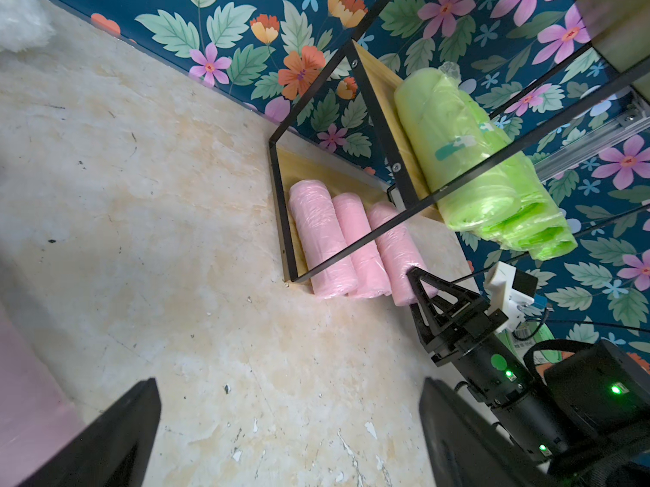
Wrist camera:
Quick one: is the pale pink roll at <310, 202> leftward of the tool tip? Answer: No
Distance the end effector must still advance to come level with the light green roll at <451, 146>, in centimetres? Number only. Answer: 16.7
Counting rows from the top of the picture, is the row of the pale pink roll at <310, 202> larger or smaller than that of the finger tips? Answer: Smaller
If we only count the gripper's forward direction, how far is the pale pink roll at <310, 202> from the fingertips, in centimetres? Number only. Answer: 26.7
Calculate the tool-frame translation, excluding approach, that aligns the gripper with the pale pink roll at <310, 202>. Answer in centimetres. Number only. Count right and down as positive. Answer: (1.9, 4.0)
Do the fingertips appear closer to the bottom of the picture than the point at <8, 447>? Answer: No
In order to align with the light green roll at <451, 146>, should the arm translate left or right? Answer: right
